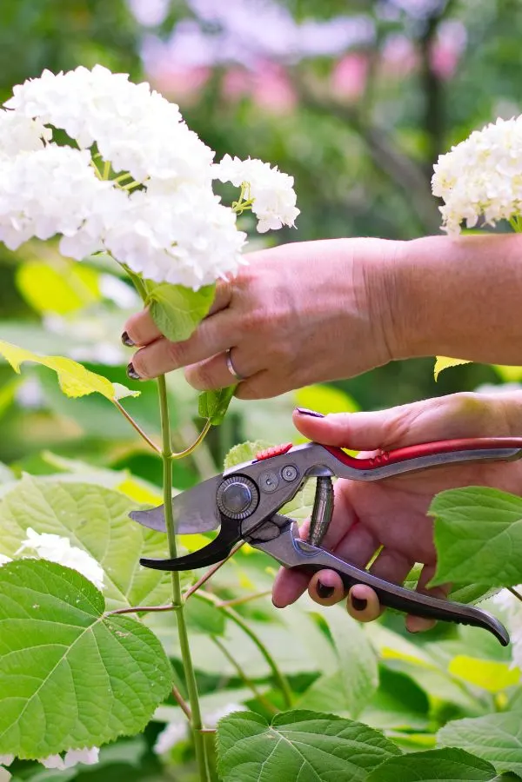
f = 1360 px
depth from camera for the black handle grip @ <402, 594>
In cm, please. 73.0 centimetres.
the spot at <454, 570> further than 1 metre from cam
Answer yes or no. No.
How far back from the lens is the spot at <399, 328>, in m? 0.703 metres.
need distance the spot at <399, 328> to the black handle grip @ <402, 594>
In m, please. 0.145 metres.
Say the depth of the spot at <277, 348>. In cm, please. 68.9 centimetres.
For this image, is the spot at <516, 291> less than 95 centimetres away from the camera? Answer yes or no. Yes.
